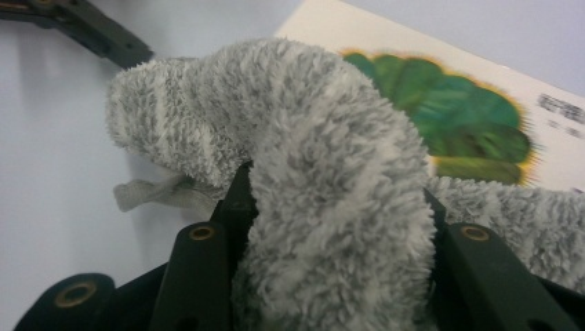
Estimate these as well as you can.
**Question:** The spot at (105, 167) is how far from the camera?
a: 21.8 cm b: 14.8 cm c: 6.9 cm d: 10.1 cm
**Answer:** b

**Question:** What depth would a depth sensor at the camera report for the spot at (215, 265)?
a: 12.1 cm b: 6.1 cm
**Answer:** b

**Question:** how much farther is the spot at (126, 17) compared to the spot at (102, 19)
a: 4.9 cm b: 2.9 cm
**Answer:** a

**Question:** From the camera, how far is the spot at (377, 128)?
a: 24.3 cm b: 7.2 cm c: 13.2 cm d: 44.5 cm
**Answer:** b

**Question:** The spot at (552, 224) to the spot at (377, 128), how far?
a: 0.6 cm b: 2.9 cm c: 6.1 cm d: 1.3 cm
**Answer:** c

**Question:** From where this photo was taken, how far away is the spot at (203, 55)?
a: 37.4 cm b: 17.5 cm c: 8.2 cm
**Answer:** b

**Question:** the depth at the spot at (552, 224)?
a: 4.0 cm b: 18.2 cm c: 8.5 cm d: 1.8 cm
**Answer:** c

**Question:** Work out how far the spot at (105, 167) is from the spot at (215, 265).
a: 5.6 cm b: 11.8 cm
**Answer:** b

